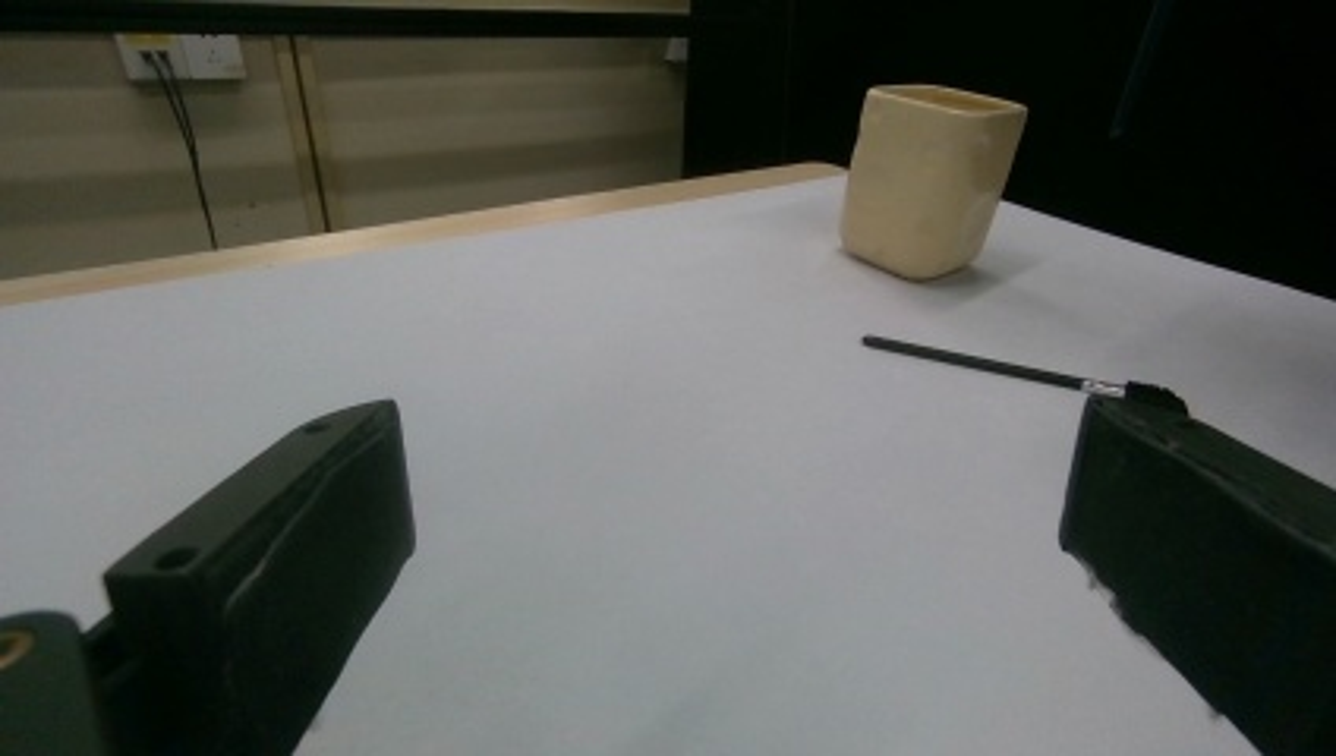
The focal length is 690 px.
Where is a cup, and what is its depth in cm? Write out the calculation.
Location: (940, 133)
Endpoints: (852, 163), (996, 199)
Apparent size = √((996 - 852)² + (199 - 163)²) = 148 px
Physical size ≈ 9.4 cm
Depth = focal length × physical size / apparent size = 690 × 9.4 / 148 = 43.8 cm
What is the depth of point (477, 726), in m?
0.179
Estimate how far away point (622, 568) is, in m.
0.229
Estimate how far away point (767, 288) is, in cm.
43.0
